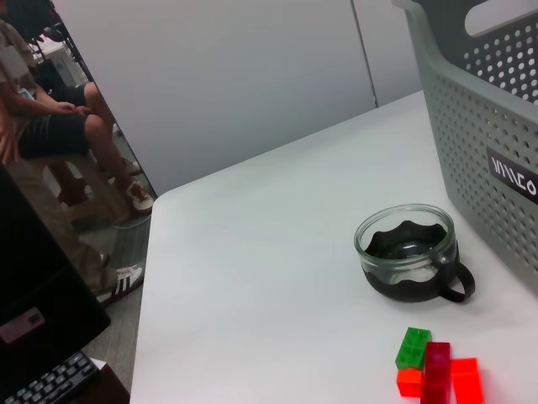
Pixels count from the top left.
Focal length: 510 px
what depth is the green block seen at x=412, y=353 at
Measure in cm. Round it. About 35 cm
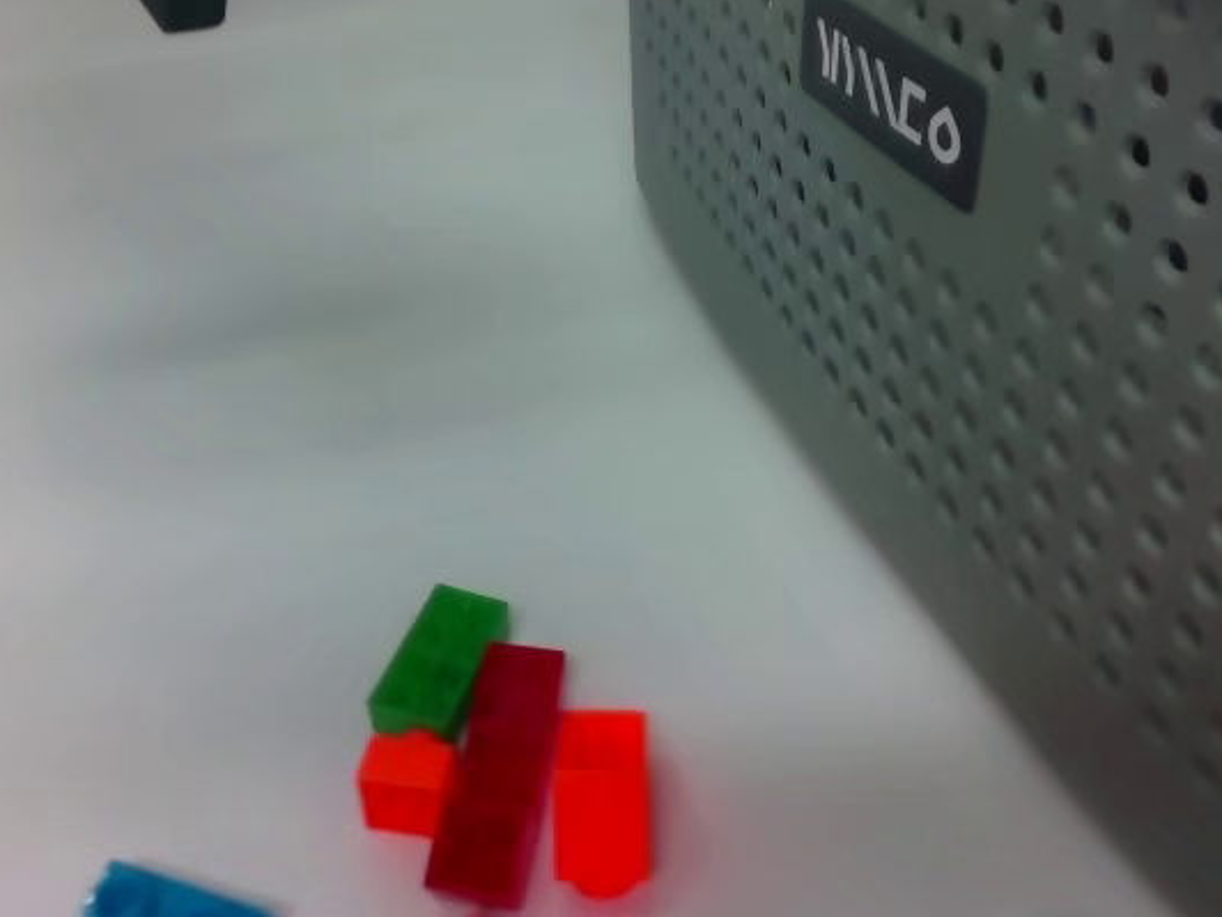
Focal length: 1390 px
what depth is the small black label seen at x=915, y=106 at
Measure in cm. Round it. About 23 cm
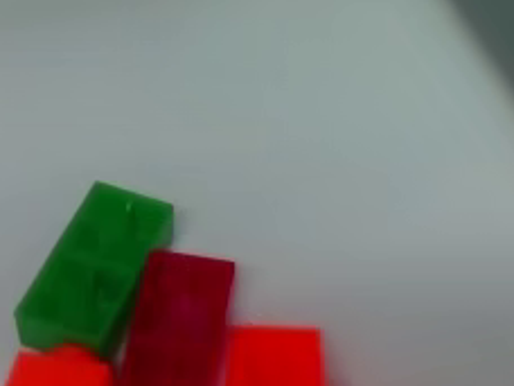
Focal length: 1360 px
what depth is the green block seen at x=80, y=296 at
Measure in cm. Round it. About 24 cm
